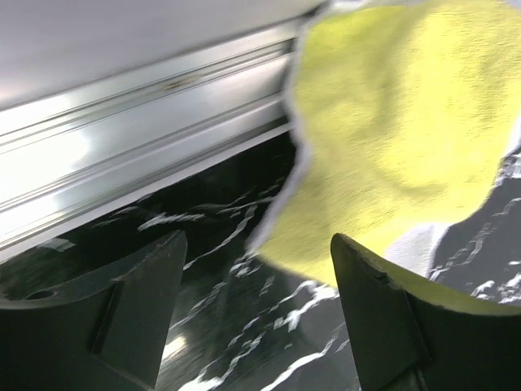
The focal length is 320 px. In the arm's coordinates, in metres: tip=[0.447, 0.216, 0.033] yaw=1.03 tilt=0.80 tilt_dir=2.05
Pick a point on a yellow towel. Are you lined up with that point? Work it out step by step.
Yellow towel: pixel (398, 122)
Going straight down, the gripper lands at: (240, 228)
Error right in the image: about 0.071 m
Error up in the image: about 0.054 m
Image right, in the arm's axes = (cos(yaw), sin(yaw)) = (cos(1.03), sin(1.03)) = (0.515, 0.857)
Image up, in the arm's axes = (-sin(yaw), cos(yaw)) = (-0.857, 0.515)
Move = error right * image right + error up * image up = 0.071 * (0.515, 0.857) + 0.054 * (-0.857, 0.515) = (-0.010, 0.089) m
Target = tip + move = (0.447, 0.216) + (-0.010, 0.089) = (0.437, 0.305) m
Length of the move = sqrt((-0.010)^2 + 0.089^2) = 0.090 m
Lined up (within 0.02 m)? 0.090 >= 0.02, so no
